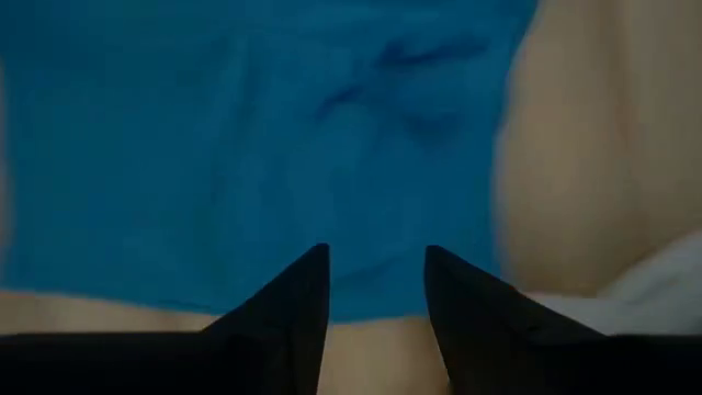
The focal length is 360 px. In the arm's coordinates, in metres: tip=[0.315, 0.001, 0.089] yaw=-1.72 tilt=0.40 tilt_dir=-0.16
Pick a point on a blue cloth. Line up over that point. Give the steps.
Blue cloth: pixel (239, 131)
Spot straight below the gripper: (372, 242)
Error right in the image ~ -0.073 m
Error up in the image ~ 0.063 m
Image right, in the arm's axes = (cos(yaw), sin(yaw)) = (cos(-1.72), sin(-1.72)) = (-0.149, -0.989)
Image up, in the arm's axes = (-sin(yaw), cos(yaw)) = (0.989, -0.149)
Move = error right * image right + error up * image up = -0.073 * (-0.149, -0.989) + 0.063 * (0.989, -0.149) = (0.073, 0.063) m
New position = tip + move = (0.315, 0.001) + (0.073, 0.063) = (0.388, 0.064) m
Distance to move = sqrt(0.073**2 + 0.063**2) = 0.096 m
Lined up already (within 0.02 m)? 0.096 >= 0.02, so no
